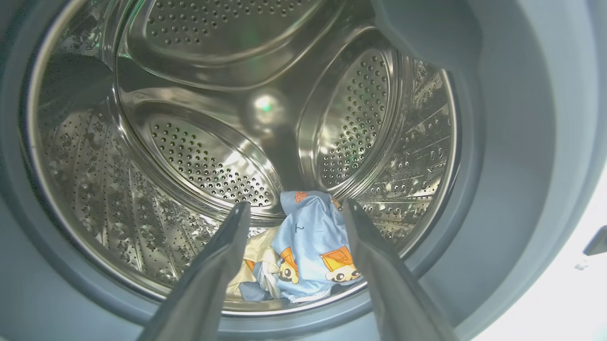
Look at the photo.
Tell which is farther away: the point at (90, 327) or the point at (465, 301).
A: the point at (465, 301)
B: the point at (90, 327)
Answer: B: the point at (90, 327)
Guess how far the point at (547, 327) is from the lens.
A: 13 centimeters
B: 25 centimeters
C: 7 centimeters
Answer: A: 13 centimeters
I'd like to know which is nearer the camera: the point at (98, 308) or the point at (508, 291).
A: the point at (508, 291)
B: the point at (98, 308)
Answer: A: the point at (508, 291)
